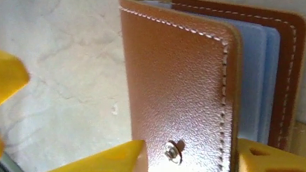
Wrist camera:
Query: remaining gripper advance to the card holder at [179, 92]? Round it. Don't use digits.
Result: One centimetre.
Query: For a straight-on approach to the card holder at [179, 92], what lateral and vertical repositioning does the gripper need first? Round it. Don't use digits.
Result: Left by zero centimetres, then up by two centimetres.
